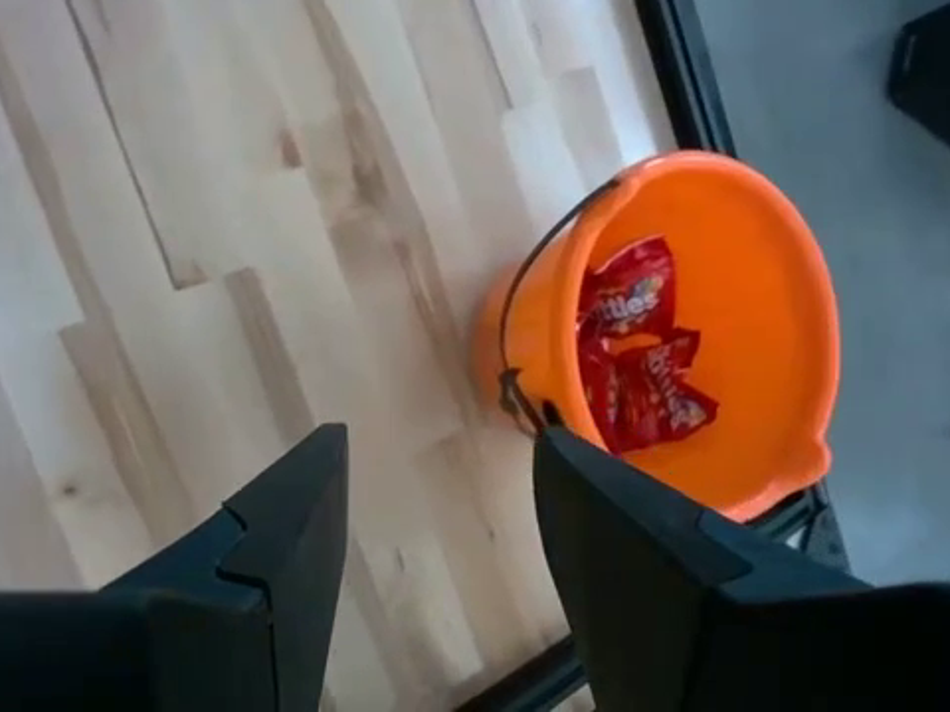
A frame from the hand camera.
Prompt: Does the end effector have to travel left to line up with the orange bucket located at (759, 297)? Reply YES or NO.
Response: NO

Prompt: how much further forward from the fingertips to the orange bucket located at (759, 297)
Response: 9.0in

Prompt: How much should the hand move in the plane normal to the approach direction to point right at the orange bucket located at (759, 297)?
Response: right 7.0in, then down 1.4in

